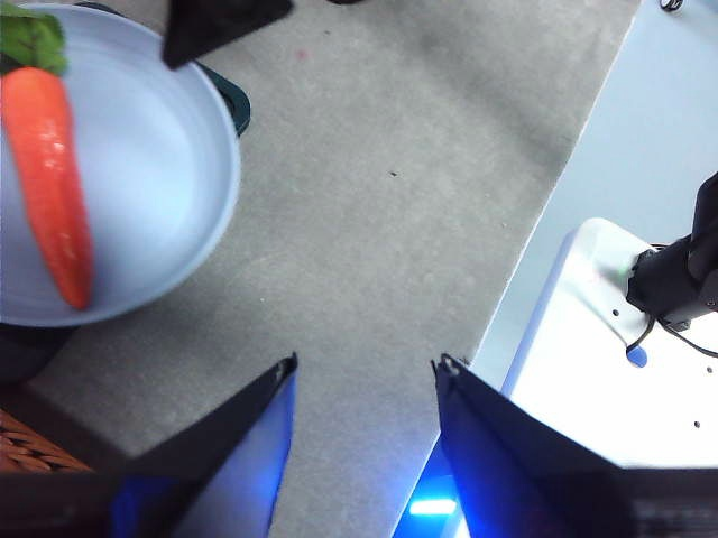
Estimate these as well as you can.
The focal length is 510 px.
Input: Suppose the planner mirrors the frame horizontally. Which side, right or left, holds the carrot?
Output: right
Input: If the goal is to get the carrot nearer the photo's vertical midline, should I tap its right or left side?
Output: left
